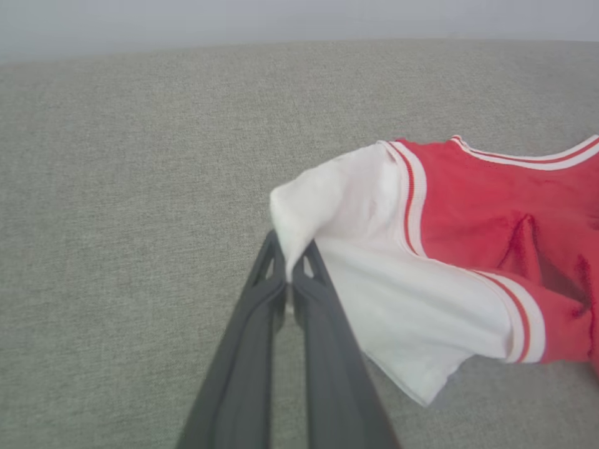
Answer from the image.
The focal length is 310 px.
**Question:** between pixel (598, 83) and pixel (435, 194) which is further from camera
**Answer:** Pixel (598, 83)

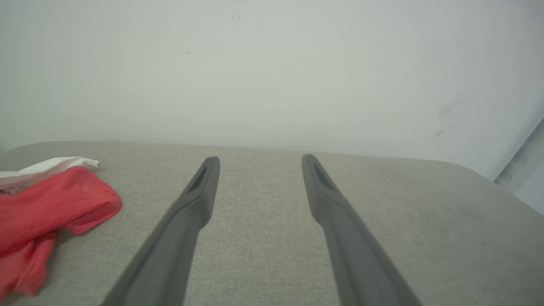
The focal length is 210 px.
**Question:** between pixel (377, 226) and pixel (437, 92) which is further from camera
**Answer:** Pixel (437, 92)

